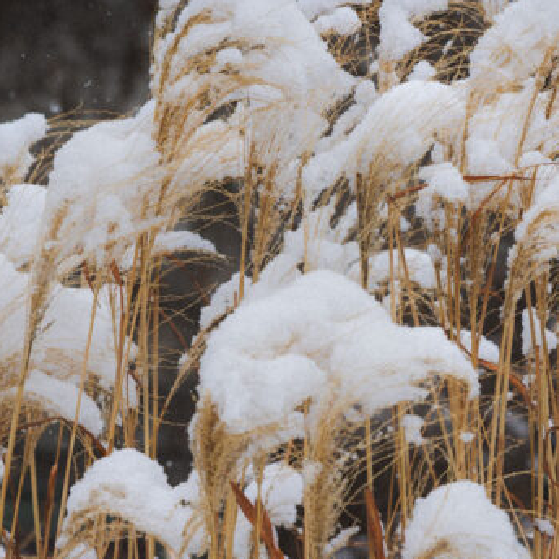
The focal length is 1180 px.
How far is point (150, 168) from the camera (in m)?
1.166
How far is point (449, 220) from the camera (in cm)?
130.0
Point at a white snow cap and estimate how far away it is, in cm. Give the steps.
Pixel: (319, 359)
Endpoints: (200, 372), (459, 348)
Size in the image = √((459 − 200)² + (372 − 348)²) = 260 px
Physical size ≈ 23.0 cm
Distance = focal length × physical size / size in the image = 1180 × 23.0 / 260 = 104.4 cm
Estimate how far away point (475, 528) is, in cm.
106.2
